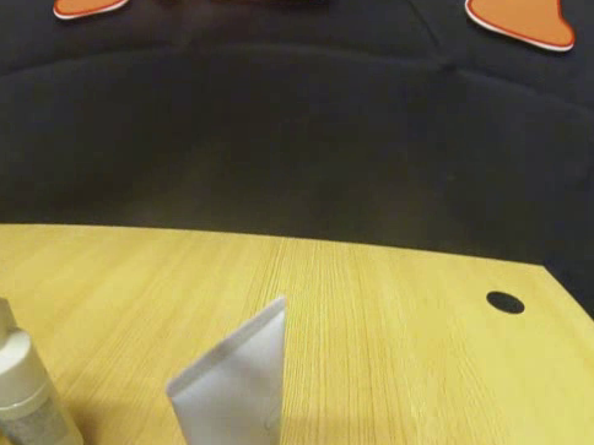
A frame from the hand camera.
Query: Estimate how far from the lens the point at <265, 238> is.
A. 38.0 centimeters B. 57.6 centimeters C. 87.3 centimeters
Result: B
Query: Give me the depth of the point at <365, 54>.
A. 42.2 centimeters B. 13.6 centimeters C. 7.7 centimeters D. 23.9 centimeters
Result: A
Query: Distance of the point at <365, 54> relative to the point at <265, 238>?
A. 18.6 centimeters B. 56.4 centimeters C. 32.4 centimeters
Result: C
